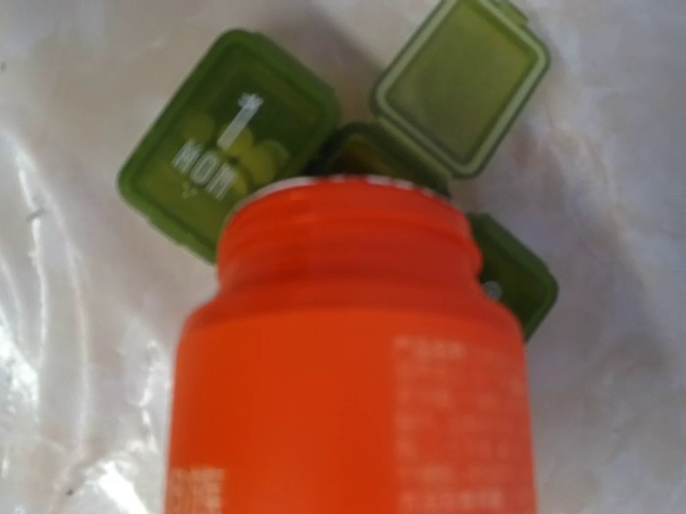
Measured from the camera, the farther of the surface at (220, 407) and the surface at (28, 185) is the surface at (28, 185).
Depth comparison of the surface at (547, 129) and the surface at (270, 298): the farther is the surface at (547, 129).
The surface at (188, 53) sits 12.0 centimeters from the camera.
